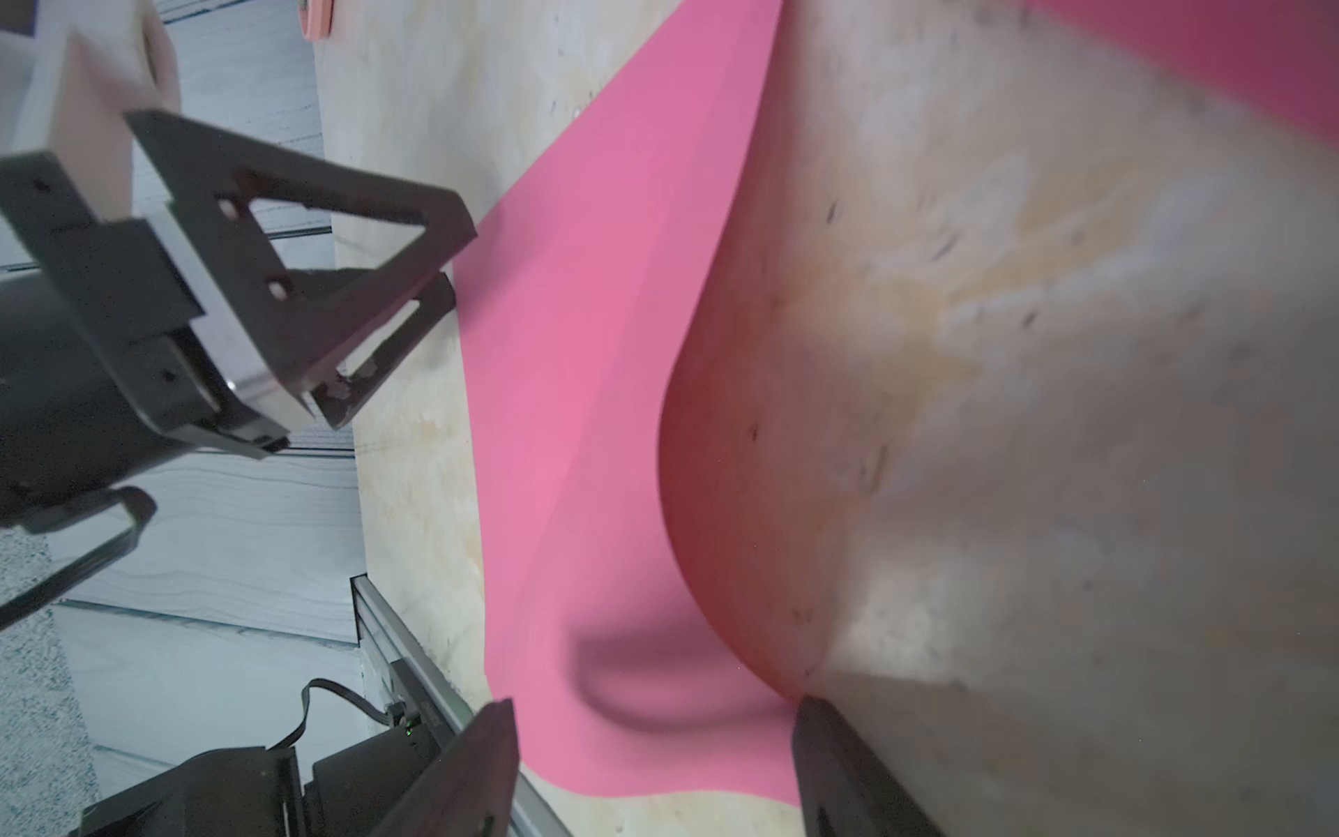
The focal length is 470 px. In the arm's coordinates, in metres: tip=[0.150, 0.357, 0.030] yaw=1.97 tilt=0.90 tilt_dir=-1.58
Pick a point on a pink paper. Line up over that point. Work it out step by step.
Pink paper: at (644, 713)
Where the gripper would land: (724, 672)
Offset right in the image ≈ -0.028 m
Offset up in the image ≈ -0.024 m
Image right, in the arm's axes = (cos(yaw), sin(yaw)) = (cos(1.97), sin(1.97)) = (-0.389, 0.921)
Image up, in the arm's axes = (-sin(yaw), cos(yaw)) = (-0.921, -0.389)
Move = offset right × image right + offset up × image up = -0.028 × (-0.389, 0.921) + (-0.024) × (-0.921, -0.389) = (0.033, -0.016) m
Target = tip + move = (0.150, 0.357) + (0.033, -0.016) = (0.183, 0.341) m
Length of the move = √(0.033² + (-0.016)²) = 0.037 m
Lined up before moving (within 0.02 m)? 0.037 ≥ 0.02, so no
